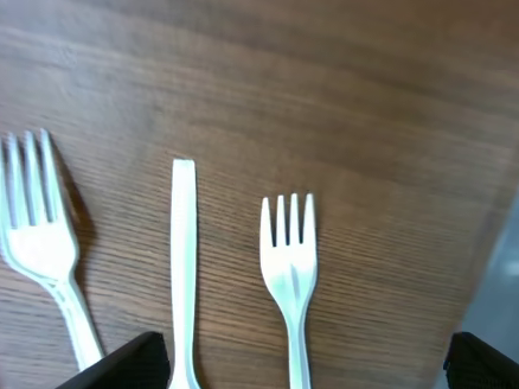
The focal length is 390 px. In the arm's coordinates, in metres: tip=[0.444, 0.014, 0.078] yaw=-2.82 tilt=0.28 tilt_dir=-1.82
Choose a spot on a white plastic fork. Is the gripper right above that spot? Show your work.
White plastic fork: pixel (32, 223)
Where the gripper would land: (280, 243)
Gap right in the picture ≈ -0.104 m
Gap up in the picture ≈ 0.014 m
Picture right, in the arm's axes = (cos(yaw), sin(yaw)) = (cos(-2.82), sin(-2.82)) = (-0.949, -0.316)
Picture up, in the arm's axes = (-sin(yaw), cos(yaw)) = (0.316, -0.949)
Move = gap right × picture right + gap up × picture up = -0.104 × (-0.949, -0.316) + 0.014 × (0.316, -0.949) = (0.103, 0.020) m
Goal = tip + move = (0.444, 0.014) + (0.103, 0.020) = (0.547, 0.034) m
Distance to move = √(0.103² + 0.020²) = 0.105 m
Lined up (within 0.02 m)? 0.105 ≥ 0.02, so no
